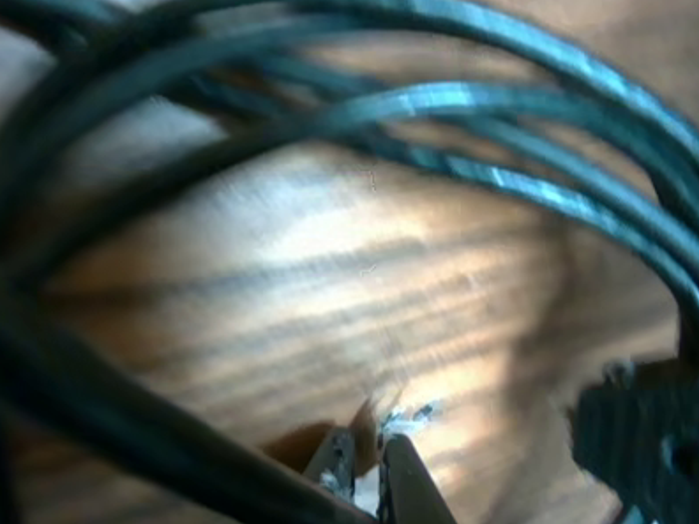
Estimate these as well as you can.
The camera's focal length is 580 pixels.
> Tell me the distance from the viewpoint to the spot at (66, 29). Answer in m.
~0.074 m
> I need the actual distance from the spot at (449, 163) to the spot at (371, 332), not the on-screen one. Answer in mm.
~32 mm
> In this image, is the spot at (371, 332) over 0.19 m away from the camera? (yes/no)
no
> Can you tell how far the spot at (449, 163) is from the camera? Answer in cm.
~9.8 cm
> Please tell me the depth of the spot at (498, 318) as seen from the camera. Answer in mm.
~109 mm
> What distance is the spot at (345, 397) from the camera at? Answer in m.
~0.098 m
